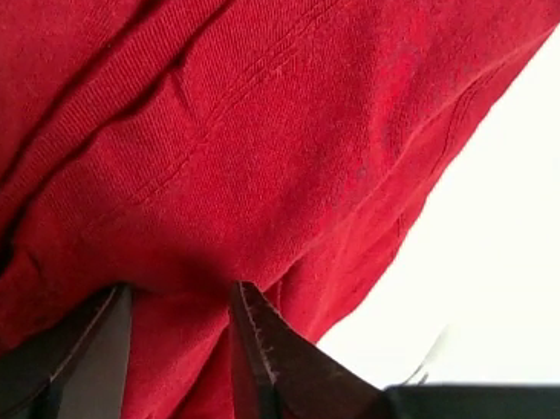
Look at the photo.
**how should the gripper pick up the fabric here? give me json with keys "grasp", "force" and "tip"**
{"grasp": "pinch a raised fold between the two fingers", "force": "gentle but firm enough not to slip", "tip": "lift slowly, since the cloth is soft and will sag and change shape"}

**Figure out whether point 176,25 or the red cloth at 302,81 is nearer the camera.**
Point 176,25.

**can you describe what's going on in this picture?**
a dark two-fingered gripper is right up close to a crumpled piece of red fabric with folds and seams. the fabric fills most of the view, with a bright white surface showing on the right.

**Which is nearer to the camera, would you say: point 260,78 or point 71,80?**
Point 71,80.

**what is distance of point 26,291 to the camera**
11.6 cm.

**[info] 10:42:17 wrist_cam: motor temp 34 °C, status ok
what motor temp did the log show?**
34 °c

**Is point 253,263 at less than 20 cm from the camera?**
Yes.

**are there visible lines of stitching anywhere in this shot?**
yes, there are

